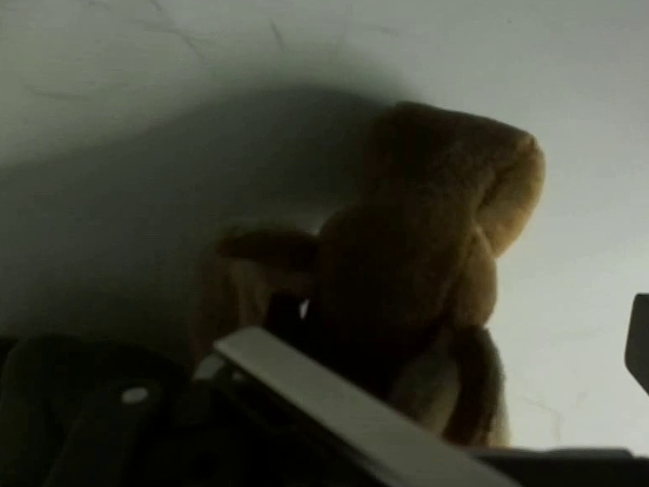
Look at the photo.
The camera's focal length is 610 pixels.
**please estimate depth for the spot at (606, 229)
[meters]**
Approximately 0.190 m

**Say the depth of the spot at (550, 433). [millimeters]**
Approximately 204 mm

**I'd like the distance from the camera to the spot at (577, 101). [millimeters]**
Approximately 181 mm

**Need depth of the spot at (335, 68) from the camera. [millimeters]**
Approximately 176 mm

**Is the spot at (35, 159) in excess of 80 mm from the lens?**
Yes

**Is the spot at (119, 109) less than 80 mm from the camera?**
No

